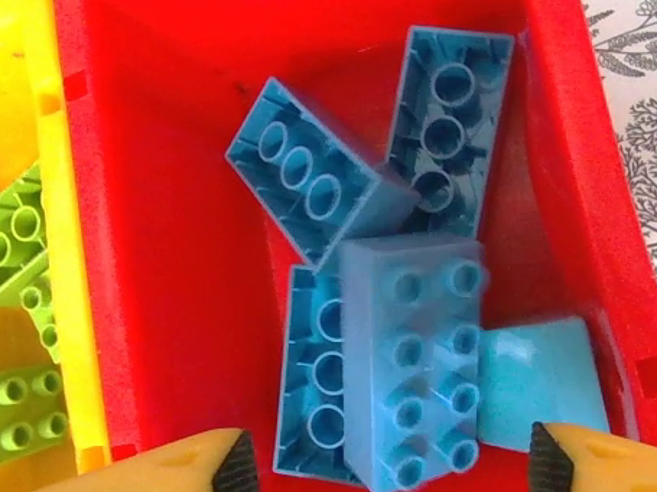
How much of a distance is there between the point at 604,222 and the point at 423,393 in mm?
68

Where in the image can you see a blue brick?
(410,368)

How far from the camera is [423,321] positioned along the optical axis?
5.56 inches

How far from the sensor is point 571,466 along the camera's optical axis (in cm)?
7.3

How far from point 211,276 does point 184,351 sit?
2.6 centimetres

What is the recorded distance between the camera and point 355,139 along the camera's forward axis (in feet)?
0.576

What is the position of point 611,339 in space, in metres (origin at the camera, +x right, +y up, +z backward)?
(0.053, -0.018, -0.101)

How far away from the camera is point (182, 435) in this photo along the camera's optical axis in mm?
141

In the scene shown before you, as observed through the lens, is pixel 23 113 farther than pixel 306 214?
Yes

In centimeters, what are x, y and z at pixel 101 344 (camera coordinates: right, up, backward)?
(-5.2, -2.3, -13.6)

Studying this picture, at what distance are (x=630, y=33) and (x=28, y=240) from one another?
22.1 centimetres

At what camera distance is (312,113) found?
16.3 cm

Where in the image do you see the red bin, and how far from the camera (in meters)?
[165, 181], 0.157 meters

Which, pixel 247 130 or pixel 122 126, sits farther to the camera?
pixel 247 130

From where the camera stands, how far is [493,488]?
14.5 cm

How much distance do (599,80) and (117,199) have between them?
11.0 cm

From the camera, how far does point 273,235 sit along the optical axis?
0.203m

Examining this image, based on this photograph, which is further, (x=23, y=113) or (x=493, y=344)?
(x=23, y=113)

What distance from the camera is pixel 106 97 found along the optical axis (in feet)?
0.469
